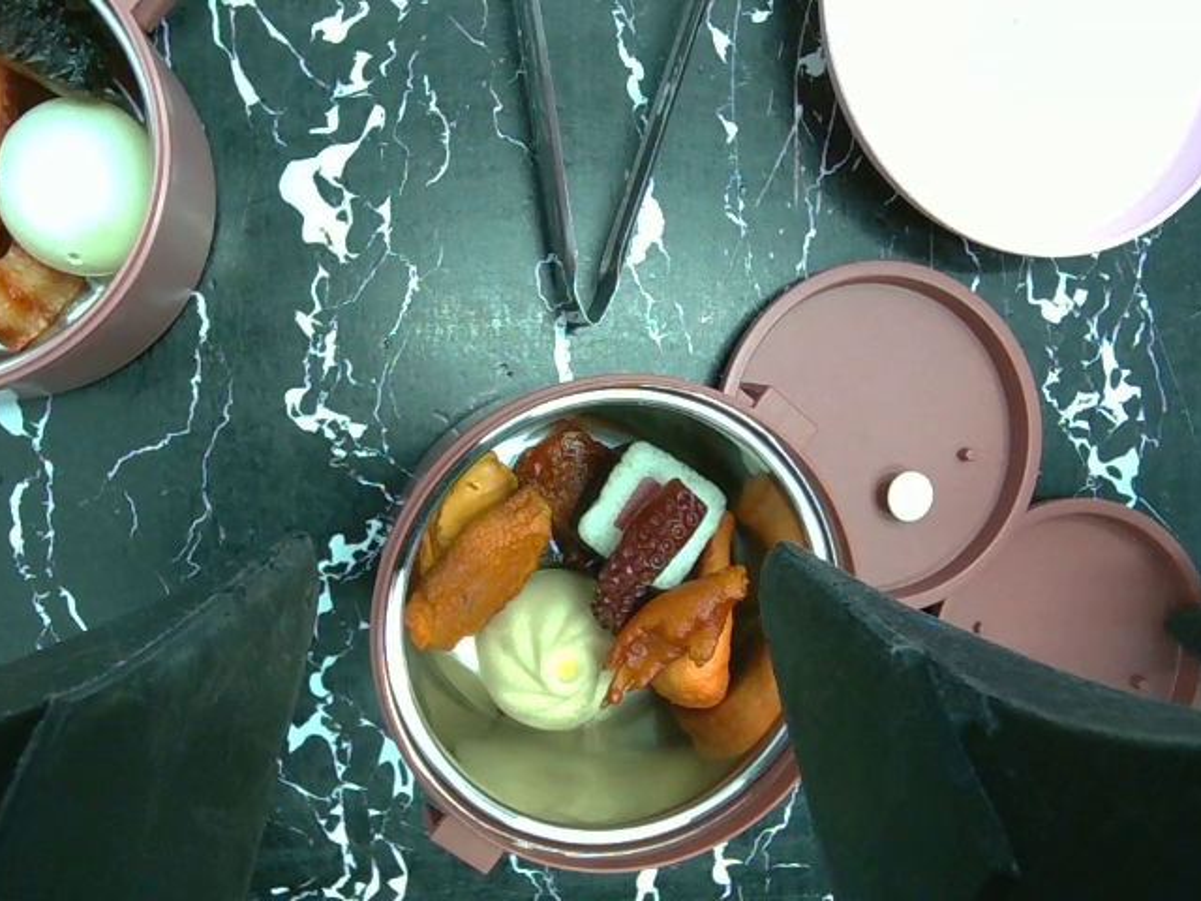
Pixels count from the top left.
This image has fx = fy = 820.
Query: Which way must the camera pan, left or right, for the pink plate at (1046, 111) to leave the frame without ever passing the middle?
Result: left
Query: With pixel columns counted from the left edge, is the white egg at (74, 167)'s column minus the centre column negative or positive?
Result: negative
